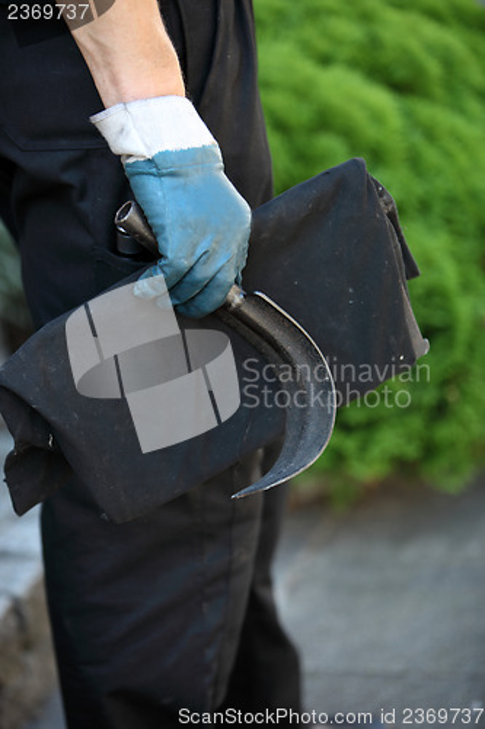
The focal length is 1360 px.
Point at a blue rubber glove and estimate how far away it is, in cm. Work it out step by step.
Location: (179, 199)
Opposite edges: (144, 99), (217, 306)
Span in the image = sqrt((217 - 144)^2 + (306 - 99)^2) = 219 px
Real span ≈ 21.6 cm
Depth = focal length * real span / span in the image = 1360 * 21.6 / 219 = 134.1 cm
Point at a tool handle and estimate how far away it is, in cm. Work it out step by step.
Location: (147, 239)
Opposite edges: (118, 212), (241, 303)
Span in the image = sqrt((241 - 118)^2 + (303 - 212)^2) = 153 px
Real span ≈ 15.1 cm
Depth = focal length * real span / span in the image = 1360 * 15.1 / 153 = 134.2 cm
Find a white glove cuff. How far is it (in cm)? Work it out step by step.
Location: (152, 127)
Opposite edges: (96, 127), (206, 127)
Span in the image = 206 - 96 = 110 px
Real span ≈ 10.7 cm
Depth = focal length * real span / span in the image = 1360 * 10.7 / 110 = 132.3 cm
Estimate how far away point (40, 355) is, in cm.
136.2
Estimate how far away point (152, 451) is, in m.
1.424
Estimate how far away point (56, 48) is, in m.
1.391
